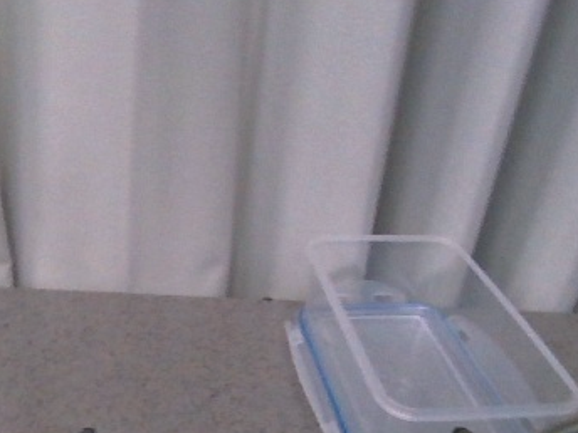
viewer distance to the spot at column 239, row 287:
63 centimeters
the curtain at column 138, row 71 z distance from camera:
50 centimeters
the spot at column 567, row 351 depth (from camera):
61 centimeters
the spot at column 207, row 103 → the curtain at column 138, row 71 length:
6 centimeters
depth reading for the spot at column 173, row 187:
56 centimeters
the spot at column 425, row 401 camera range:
52 centimeters
